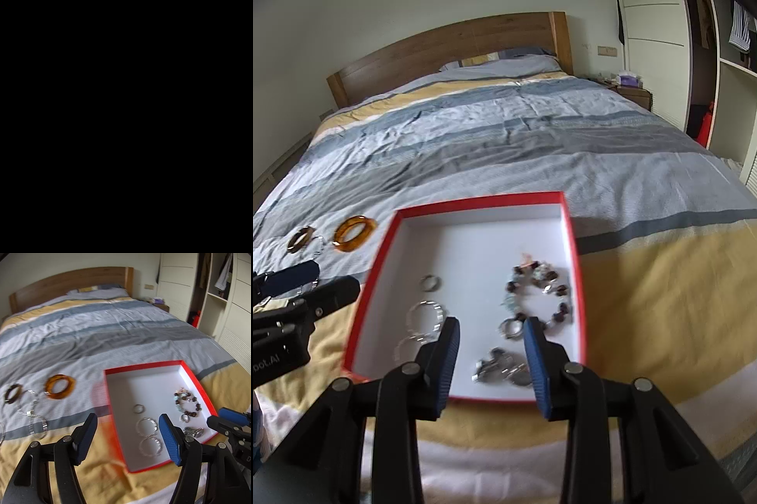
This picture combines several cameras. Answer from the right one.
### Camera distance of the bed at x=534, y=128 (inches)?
Approx. 19.0 inches.

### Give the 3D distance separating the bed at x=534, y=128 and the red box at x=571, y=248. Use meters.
Approx. 0.387 meters.

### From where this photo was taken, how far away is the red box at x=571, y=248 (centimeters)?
Approx. 21.1 centimeters.

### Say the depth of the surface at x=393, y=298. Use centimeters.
Approx. 23.9 centimeters.

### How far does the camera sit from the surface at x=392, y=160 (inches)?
Approx. 19.9 inches.

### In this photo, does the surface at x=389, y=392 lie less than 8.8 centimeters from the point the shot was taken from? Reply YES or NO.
YES.

